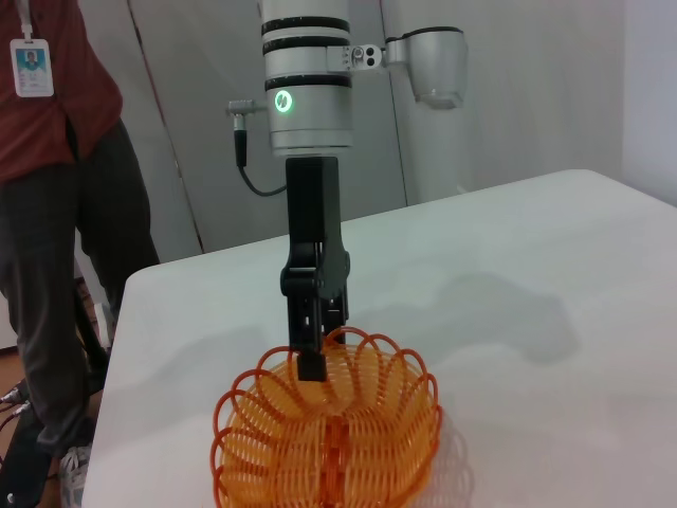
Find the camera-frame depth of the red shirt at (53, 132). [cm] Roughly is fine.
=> 121cm.
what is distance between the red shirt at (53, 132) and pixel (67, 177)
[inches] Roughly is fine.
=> 4in.
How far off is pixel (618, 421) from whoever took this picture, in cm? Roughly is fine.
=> 43cm.
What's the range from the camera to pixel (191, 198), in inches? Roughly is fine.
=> 76in.
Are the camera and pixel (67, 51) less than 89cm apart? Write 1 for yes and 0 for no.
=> 0
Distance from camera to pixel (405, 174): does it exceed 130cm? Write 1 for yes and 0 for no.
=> 1
